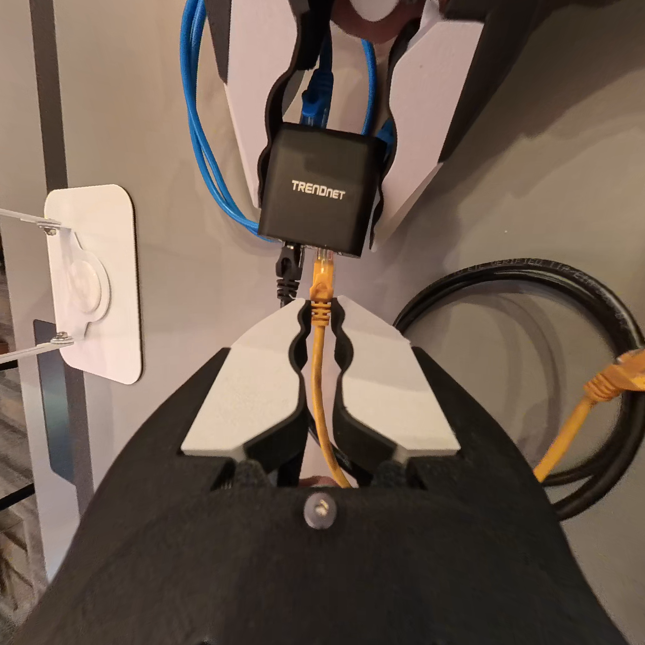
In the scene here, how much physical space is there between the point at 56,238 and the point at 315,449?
409mm

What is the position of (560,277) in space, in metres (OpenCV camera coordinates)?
(0.128, -0.024, 0.146)

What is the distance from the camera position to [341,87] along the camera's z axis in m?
0.19

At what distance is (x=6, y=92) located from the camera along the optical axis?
351 millimetres

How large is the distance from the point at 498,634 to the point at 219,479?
5.2 cm

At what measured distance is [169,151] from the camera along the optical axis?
0.26m

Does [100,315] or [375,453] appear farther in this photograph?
[100,315]

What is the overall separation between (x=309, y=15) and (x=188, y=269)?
224 millimetres

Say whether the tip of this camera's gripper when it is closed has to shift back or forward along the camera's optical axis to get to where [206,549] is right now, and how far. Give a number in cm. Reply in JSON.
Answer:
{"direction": "back", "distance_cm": 9.8}

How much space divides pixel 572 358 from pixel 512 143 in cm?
13.2

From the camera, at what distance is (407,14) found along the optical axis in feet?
0.36

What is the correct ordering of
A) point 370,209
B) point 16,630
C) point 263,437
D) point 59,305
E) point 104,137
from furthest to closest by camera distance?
point 16,630
point 59,305
point 104,137
point 370,209
point 263,437

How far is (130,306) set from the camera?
306 millimetres

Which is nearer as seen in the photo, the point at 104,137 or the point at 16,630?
the point at 104,137

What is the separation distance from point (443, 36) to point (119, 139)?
0.34 metres

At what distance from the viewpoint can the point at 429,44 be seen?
0.09 m

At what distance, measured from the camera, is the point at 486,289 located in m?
0.17

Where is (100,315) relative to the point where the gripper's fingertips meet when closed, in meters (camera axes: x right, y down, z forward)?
(-0.265, 0.003, 0.180)

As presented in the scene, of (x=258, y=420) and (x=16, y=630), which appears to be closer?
(x=258, y=420)

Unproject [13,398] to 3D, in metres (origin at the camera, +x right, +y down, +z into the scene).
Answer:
(-2.306, 0.571, 2.022)

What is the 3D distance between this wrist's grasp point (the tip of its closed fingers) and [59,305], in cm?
41.1

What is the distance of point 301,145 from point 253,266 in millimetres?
134

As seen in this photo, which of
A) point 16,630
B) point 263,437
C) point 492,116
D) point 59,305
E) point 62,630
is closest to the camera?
point 62,630

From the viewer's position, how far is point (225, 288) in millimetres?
256

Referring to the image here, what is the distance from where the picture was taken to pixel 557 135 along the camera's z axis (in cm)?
15.0

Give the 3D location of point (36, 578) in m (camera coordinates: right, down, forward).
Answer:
(-2.414, 2.159, 2.281)

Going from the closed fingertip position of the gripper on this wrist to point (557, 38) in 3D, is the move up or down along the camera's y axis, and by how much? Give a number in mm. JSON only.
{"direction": "up", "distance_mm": 142}
